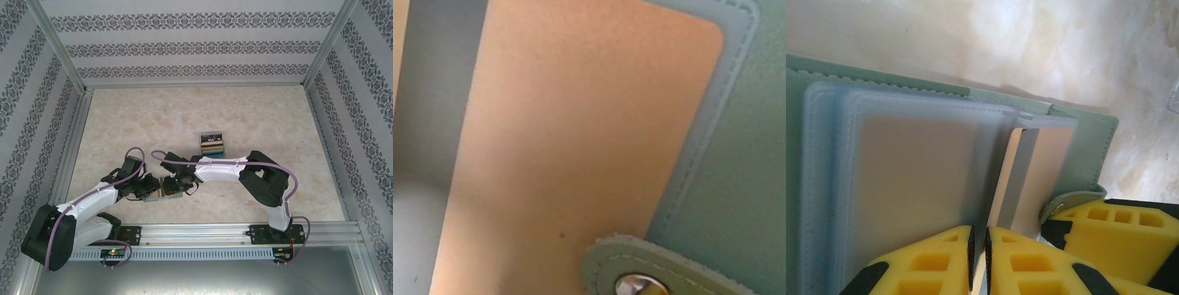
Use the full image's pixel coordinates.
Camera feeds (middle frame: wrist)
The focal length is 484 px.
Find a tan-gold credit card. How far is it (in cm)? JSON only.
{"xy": [576, 159], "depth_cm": 8.3}
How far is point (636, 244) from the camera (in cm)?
8.1
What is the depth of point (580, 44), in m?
0.08
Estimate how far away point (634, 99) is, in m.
0.08
